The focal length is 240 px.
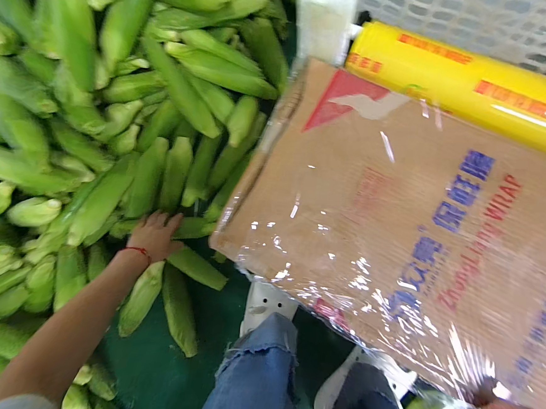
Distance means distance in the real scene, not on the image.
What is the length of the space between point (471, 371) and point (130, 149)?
740 mm

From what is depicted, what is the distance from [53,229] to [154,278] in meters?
0.235

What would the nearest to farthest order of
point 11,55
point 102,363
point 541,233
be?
1. point 541,233
2. point 11,55
3. point 102,363

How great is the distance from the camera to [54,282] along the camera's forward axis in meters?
0.530

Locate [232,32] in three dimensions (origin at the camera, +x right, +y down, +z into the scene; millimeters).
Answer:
(-110, -469, 650)

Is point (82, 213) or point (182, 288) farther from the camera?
point (182, 288)

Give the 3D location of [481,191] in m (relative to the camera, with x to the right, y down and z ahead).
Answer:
(0.270, -0.017, 0.308)

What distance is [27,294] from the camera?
507 mm

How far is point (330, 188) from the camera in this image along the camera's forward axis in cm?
32.7

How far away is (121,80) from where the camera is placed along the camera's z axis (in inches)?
20.64

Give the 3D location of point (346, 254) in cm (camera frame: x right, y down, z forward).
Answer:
(9.7, 6.7, 31.6)

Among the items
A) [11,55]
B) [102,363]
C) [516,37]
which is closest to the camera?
[516,37]

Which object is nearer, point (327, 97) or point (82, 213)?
point (327, 97)

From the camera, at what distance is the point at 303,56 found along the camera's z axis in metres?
0.356

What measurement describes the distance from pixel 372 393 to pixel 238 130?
1.753 ft

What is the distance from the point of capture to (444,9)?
0.348 metres

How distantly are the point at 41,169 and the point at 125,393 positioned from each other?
1.893 ft

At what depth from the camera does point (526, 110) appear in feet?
1.057

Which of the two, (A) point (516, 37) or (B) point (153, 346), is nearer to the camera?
(A) point (516, 37)

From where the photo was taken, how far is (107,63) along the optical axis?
492mm

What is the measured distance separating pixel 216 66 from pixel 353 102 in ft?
1.220

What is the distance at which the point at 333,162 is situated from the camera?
0.330 m

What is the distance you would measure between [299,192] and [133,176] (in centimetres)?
44.6
